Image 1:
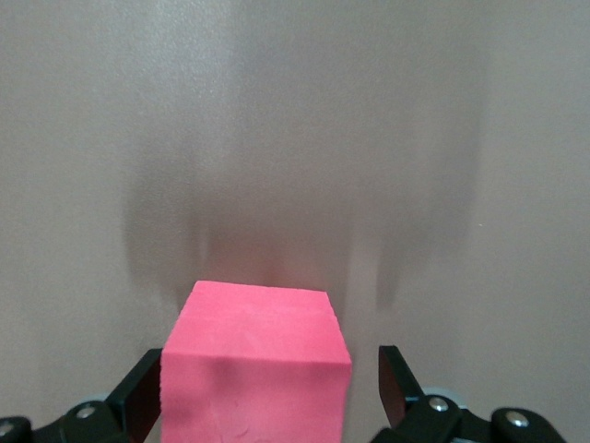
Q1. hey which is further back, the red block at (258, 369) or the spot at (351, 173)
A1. The spot at (351, 173) is the farther one.

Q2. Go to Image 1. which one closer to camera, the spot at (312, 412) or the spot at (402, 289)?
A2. The spot at (312, 412) is closer.

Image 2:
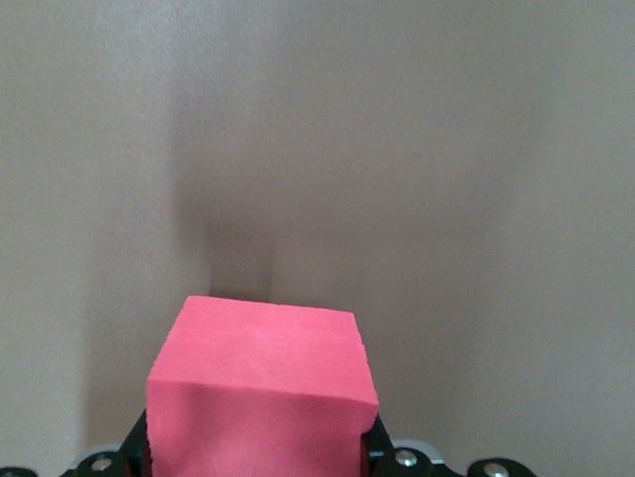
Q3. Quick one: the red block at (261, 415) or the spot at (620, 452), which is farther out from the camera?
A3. My answer is the spot at (620, 452).

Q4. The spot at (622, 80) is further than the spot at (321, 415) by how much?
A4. 73 millimeters.

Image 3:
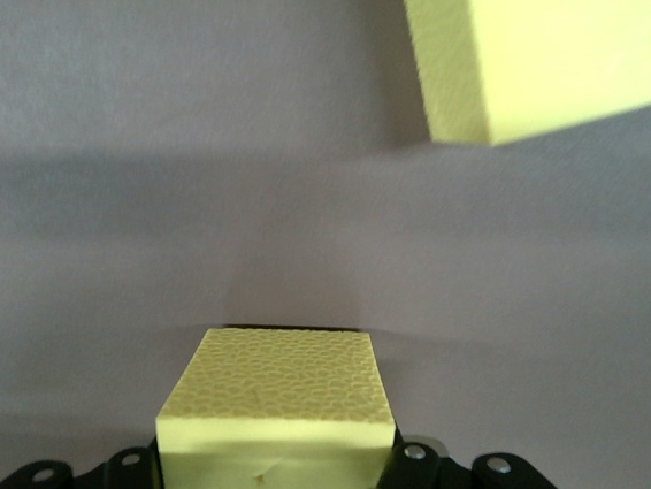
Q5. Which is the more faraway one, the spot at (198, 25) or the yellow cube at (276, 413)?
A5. The spot at (198, 25), it's more distant.

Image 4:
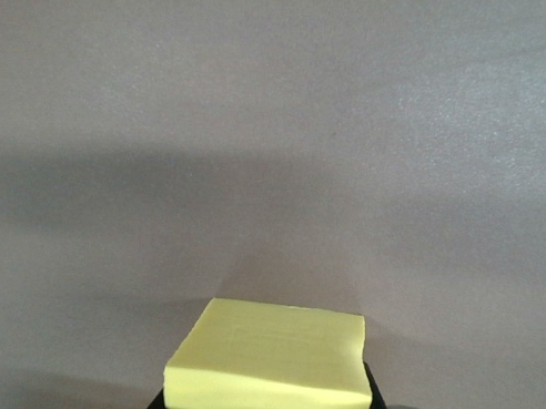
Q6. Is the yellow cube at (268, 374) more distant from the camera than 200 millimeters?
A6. no

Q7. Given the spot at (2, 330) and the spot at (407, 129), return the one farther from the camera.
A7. Looks like the spot at (2, 330).

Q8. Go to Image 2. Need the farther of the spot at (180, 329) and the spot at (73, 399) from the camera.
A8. The farther one is the spot at (73, 399).

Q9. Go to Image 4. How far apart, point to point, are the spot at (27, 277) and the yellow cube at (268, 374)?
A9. 124 millimeters or so.

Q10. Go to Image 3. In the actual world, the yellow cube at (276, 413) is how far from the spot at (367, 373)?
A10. That's roughly 35 millimeters.

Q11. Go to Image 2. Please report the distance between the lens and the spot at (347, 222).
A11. I'd say 192 millimeters.

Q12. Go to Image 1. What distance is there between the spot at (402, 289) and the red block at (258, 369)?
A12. 94 millimeters

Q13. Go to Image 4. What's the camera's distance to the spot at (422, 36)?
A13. 155 millimeters, roughly.

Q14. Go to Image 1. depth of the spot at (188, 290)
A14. 165 millimeters, roughly.

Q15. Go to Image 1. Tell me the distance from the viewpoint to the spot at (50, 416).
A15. It's 172 millimeters away.

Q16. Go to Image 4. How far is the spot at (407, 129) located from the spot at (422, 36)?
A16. ~33 millimeters

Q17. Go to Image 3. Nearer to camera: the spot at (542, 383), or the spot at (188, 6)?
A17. Closer: the spot at (188, 6)

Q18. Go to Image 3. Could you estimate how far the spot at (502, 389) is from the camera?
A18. 178 millimeters from the camera.

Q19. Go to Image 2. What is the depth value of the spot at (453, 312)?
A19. Around 208 millimeters.

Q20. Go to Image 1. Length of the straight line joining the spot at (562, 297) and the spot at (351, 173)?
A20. roughly 131 millimeters

